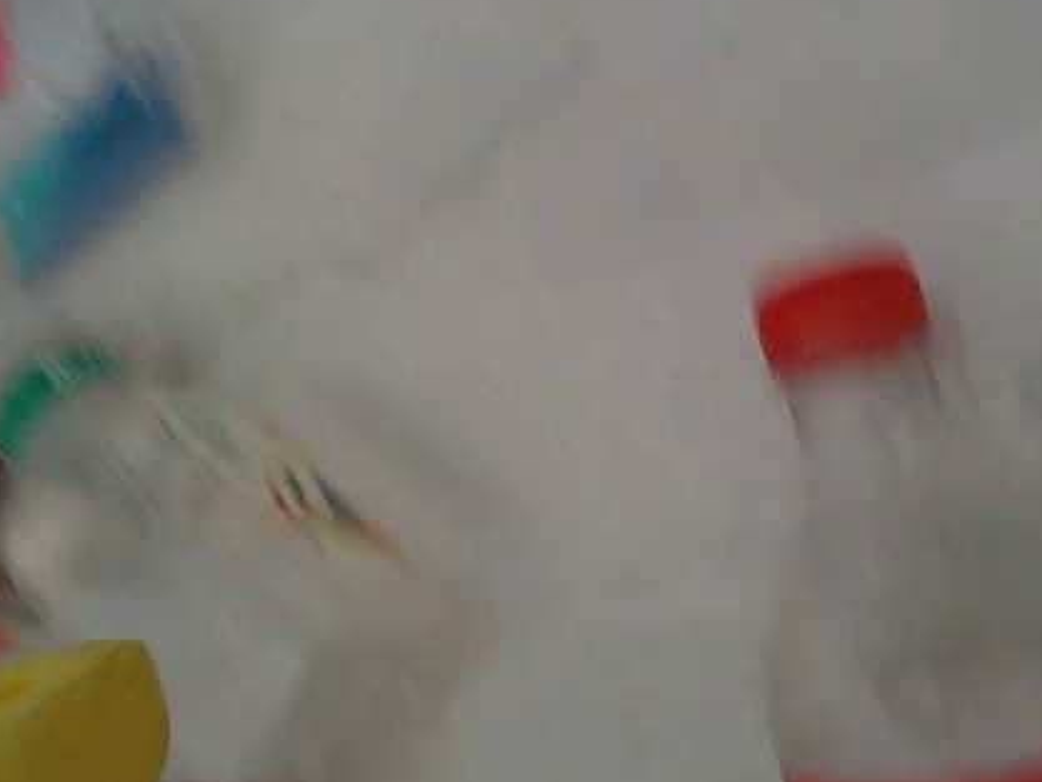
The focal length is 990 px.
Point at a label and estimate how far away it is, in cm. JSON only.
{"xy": [111, 146], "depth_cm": 27.5}
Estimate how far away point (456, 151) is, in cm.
25.3
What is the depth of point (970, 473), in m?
0.195
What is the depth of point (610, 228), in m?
0.233
